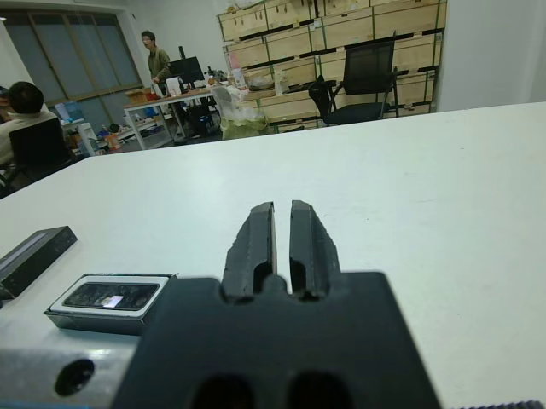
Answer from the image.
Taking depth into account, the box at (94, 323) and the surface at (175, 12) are five hundred thirty-two centimetres apart.
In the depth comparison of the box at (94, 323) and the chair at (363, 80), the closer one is the box.
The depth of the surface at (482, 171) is thirty-two centimetres.
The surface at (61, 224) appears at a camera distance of forty-two centimetres.
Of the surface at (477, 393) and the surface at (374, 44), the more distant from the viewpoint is the surface at (374, 44).
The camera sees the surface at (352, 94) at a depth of two hundred twenty-seven centimetres.
